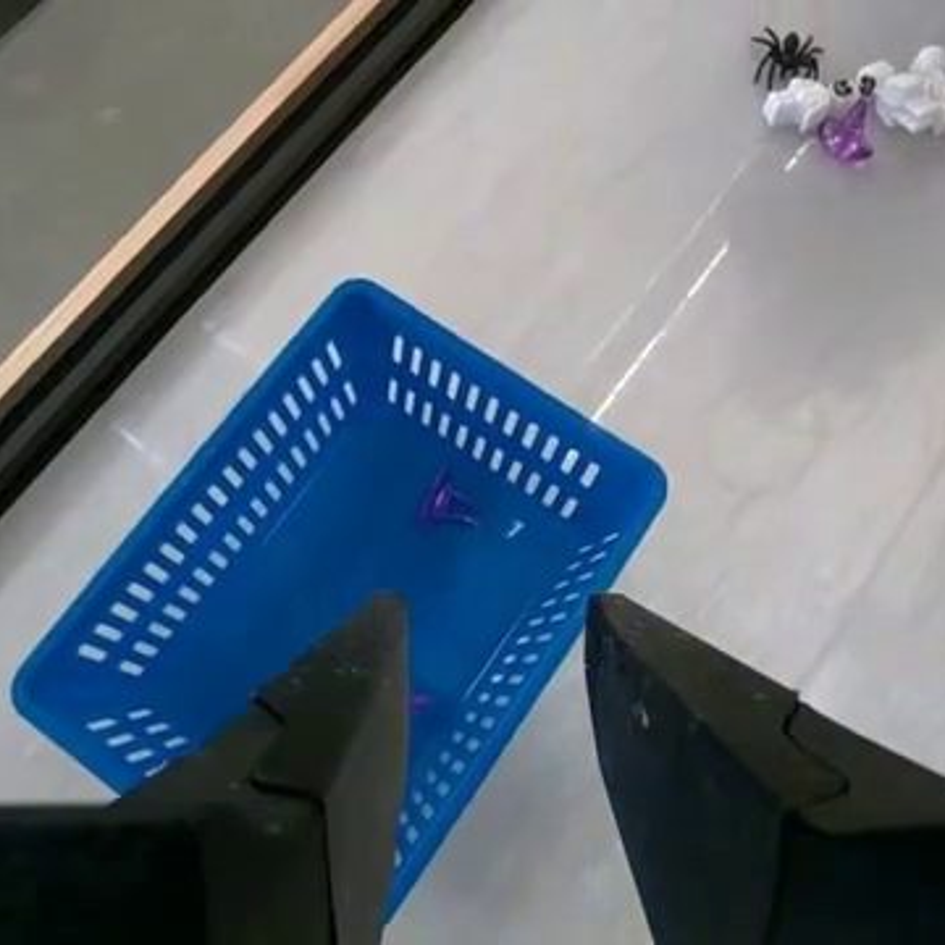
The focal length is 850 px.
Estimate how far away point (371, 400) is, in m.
0.294
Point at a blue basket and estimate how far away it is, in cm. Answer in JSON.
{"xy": [284, 528], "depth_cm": 28.7}
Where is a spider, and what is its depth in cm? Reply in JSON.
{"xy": [791, 53], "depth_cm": 34.3}
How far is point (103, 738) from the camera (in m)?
0.226
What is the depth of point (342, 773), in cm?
6.3
